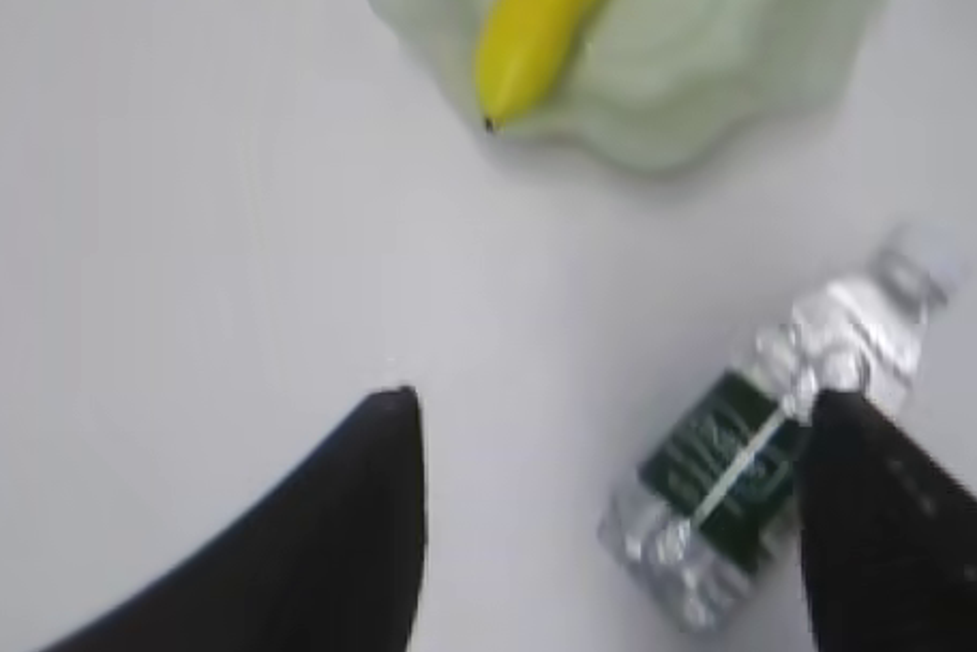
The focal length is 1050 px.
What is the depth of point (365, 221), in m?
0.45
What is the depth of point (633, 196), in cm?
45.4
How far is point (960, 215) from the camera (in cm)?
45.0
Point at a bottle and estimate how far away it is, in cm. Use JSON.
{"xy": [699, 522], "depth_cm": 36.7}
